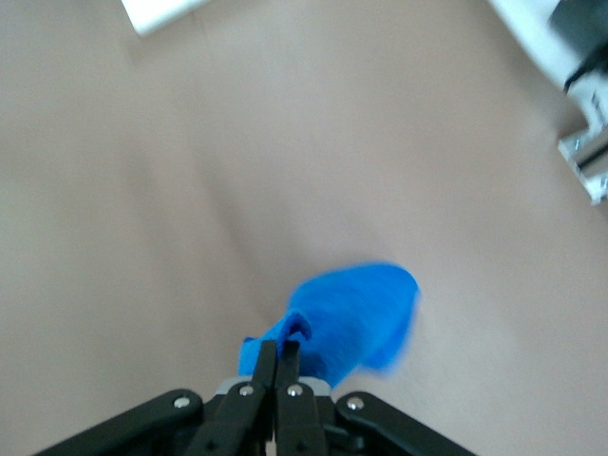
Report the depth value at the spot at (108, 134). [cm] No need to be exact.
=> About 54 cm.
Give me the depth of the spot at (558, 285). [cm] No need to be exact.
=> About 42 cm.
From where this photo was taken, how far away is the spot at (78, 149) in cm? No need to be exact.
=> About 54 cm.
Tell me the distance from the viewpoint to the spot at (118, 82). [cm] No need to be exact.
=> About 56 cm.
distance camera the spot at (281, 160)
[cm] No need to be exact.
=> About 49 cm.
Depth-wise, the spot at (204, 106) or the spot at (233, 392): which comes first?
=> The spot at (233, 392).
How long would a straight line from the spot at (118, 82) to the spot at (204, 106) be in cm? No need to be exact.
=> About 16 cm.
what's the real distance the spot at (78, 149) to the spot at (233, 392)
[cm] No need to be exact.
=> About 55 cm.
